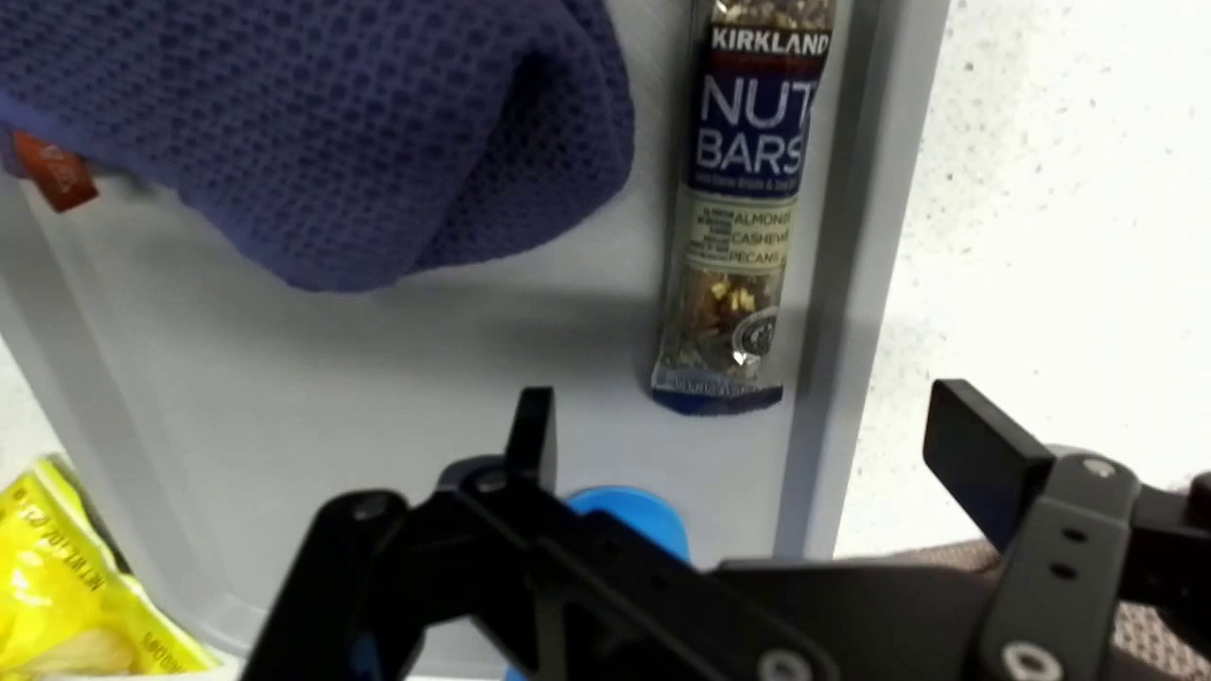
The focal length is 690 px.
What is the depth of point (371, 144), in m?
0.14
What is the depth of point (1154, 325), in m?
0.23
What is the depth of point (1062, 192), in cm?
21.1
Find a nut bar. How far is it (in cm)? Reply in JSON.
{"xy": [738, 222], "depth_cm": 20.1}
